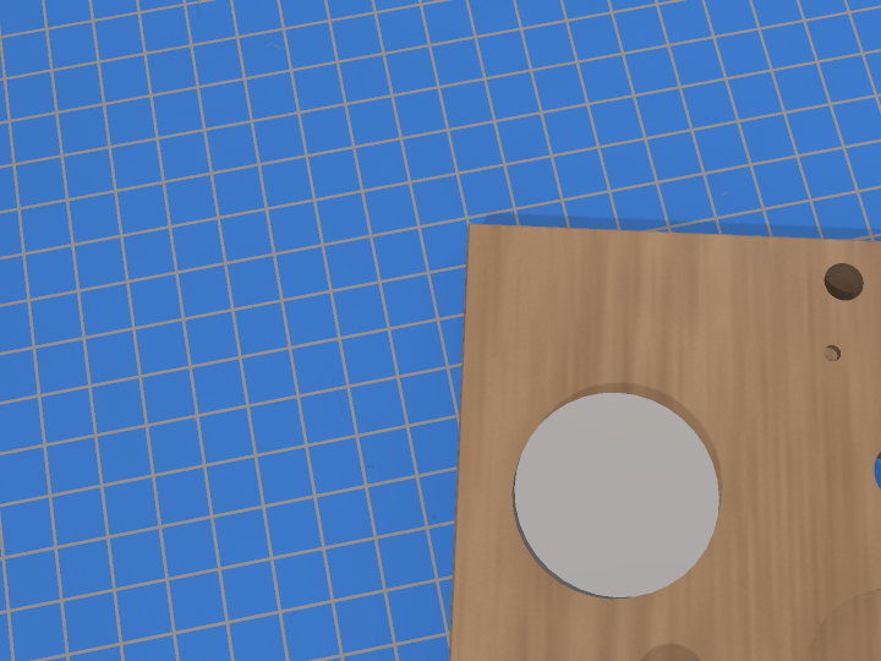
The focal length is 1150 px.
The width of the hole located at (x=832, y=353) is 0.5 centimetres.
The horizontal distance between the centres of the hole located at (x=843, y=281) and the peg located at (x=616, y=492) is 9.1 centimetres.
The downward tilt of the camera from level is 75°.
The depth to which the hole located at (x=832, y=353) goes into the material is 0.3 centimetres.
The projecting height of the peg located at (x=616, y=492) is 1.1 centimetres.
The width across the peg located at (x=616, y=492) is 5.3 centimetres.
